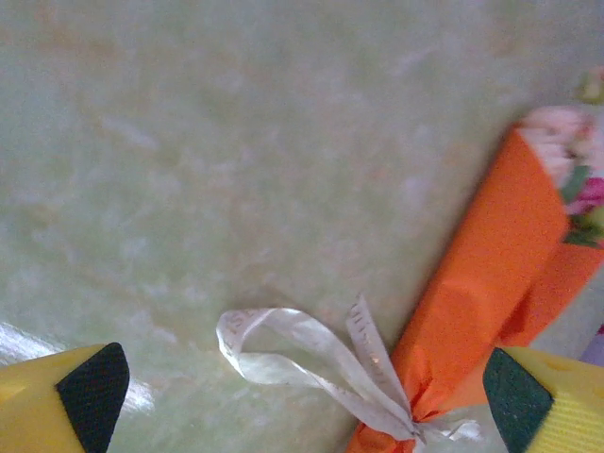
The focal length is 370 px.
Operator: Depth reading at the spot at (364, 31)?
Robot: 24.9 centimeters
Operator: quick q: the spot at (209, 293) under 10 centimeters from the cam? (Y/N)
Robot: N
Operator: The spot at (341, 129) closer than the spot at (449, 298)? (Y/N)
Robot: Y
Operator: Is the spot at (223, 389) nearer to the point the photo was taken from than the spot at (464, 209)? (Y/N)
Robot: Y
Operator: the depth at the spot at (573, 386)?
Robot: 7.0 centimeters
